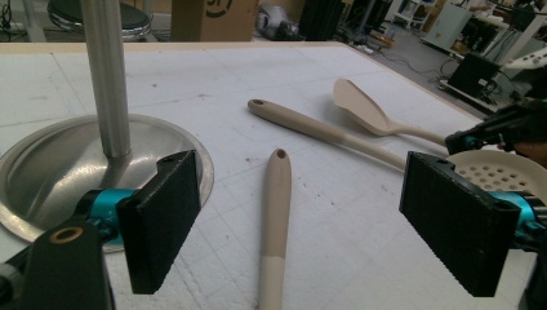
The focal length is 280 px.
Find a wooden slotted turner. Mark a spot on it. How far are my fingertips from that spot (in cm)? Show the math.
Where the fingertips would meet: at (297, 173), depth ≈ 11.4 cm
Wooden slotted turner: at (276, 213), depth ≈ 21.4 cm
Forward = object depth − fingertip depth = 21.4 − 11.4 = 10.0 cm
Right of the fingertips ≈ -0.7 cm
Down from the fingertips ≈ 3.8 cm
Distance = √(forward² + right² + down²) = √(10.0² + (-0.7)² + 3.8²) = 10.7 cm
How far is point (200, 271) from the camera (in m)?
0.177
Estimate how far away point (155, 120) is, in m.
0.278
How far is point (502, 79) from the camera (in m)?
2.485
